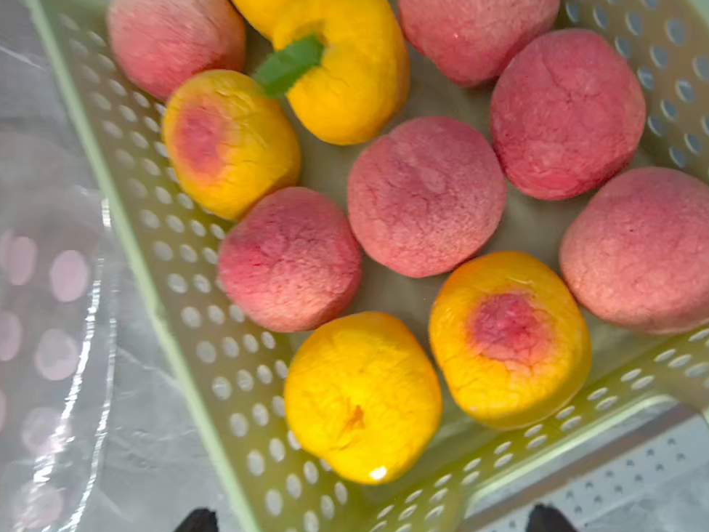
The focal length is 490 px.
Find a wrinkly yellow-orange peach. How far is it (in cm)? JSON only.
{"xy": [507, 329], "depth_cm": 17.7}
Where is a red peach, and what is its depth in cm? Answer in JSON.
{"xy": [570, 99], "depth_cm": 17.9}
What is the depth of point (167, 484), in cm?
27.4
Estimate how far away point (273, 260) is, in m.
0.199
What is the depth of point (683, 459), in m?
0.137
